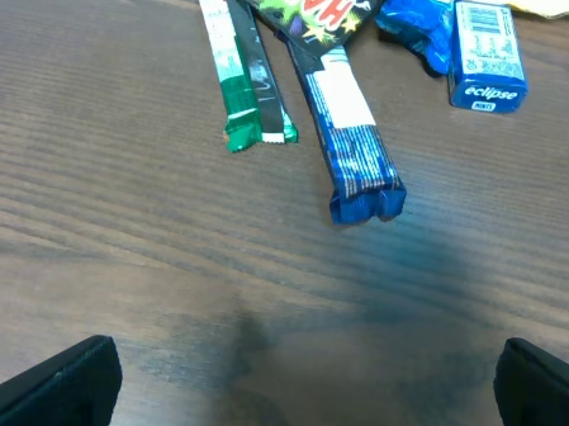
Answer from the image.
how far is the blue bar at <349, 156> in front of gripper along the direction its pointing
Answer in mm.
120 millimetres
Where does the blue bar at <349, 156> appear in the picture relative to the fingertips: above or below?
above
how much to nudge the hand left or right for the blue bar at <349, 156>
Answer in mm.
22 millimetres right
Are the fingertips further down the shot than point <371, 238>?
yes
